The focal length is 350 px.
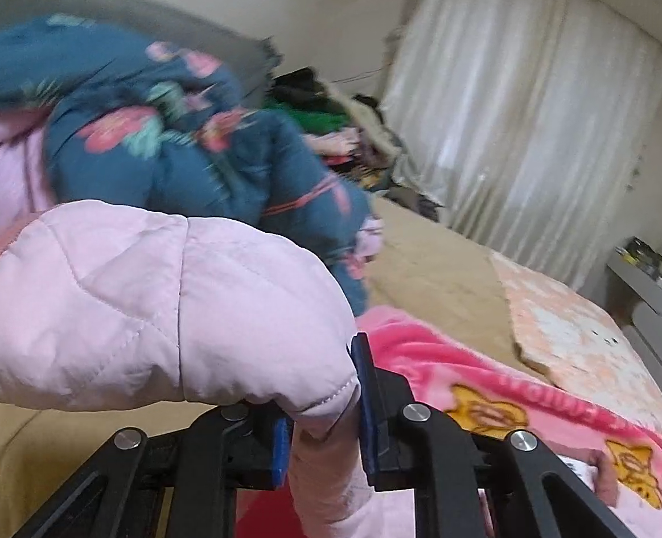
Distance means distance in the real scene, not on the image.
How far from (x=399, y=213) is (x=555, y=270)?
5.841 ft

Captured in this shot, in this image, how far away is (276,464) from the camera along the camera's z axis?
0.066m

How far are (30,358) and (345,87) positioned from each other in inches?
109.37

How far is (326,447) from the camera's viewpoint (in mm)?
93

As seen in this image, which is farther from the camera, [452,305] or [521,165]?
[521,165]

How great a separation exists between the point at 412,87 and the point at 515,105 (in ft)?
2.577

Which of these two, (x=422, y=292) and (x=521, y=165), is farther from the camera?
(x=521, y=165)

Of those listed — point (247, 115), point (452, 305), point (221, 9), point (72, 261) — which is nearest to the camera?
point (72, 261)

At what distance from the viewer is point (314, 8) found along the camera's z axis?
2.059 m

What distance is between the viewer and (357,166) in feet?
6.571

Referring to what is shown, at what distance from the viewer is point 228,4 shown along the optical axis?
136.9cm

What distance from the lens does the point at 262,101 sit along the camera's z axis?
5.789ft

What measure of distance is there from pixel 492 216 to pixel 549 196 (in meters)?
0.500

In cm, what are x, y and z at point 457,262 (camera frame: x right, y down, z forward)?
(45.1, -2.1, 119.6)

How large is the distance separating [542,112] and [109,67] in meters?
2.650

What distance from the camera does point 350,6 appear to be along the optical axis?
2.236 meters

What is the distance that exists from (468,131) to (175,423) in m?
2.576

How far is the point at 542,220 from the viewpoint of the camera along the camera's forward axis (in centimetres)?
235.1

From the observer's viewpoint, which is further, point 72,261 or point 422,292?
point 422,292

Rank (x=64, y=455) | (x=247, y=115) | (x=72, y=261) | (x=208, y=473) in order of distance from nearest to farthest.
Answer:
1. (x=208, y=473)
2. (x=72, y=261)
3. (x=64, y=455)
4. (x=247, y=115)

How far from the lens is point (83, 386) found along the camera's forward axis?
0.071m

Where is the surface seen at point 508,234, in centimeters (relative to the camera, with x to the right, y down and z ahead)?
(137.2, -25.8, 246.5)

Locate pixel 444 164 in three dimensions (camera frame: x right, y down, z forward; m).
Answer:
(0.864, -0.783, 2.475)
